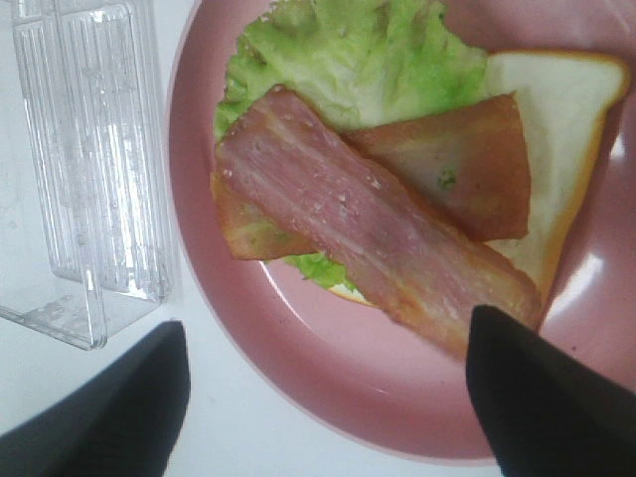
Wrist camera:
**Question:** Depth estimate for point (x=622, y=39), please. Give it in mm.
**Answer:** 143 mm

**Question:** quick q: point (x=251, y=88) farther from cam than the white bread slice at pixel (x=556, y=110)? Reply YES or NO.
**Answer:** YES

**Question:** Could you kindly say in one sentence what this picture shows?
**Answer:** The picture shows an open-faced sandwich being assembled on a plate, with a robot gripper's fingertips in the foreground.

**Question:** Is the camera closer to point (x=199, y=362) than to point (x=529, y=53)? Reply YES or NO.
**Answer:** NO

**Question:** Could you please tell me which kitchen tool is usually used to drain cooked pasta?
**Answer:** A colander.

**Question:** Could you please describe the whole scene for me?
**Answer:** A pink plate on a white surface holds a slice of white bread topped with green lettuce and strips of bacon. To the left of the plate is a clear, ridged plastic container. Two dark, blurry gripper fingertips show at the bottom of the view.

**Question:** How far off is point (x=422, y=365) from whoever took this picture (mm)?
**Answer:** 209 mm

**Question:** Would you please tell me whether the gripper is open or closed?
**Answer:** It is open.

